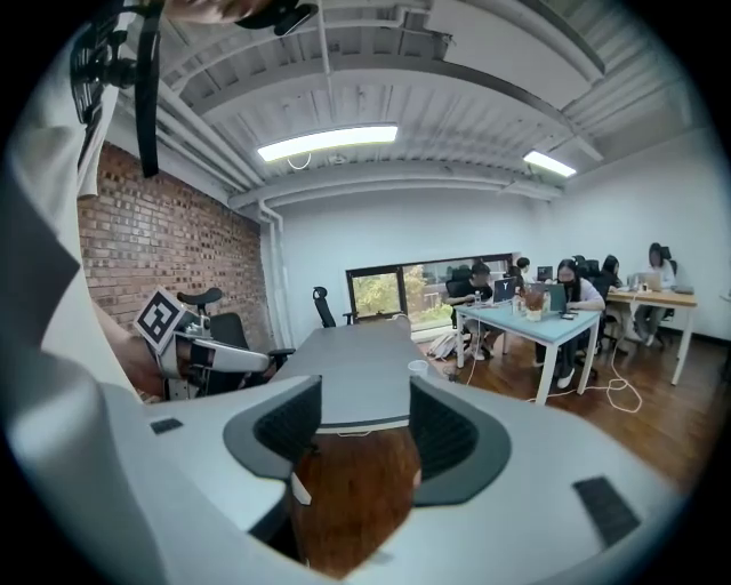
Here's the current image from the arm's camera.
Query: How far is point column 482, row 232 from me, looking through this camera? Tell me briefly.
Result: Point column 482, row 232 appears at a camera distance of 2.812 metres.
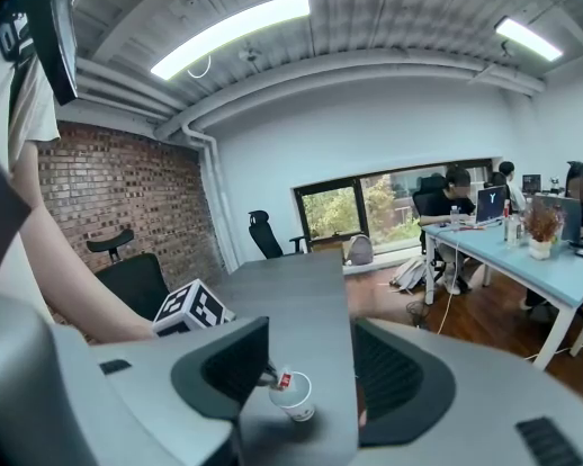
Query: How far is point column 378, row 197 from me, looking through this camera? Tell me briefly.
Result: Point column 378, row 197 appears at a camera distance of 2.209 metres.
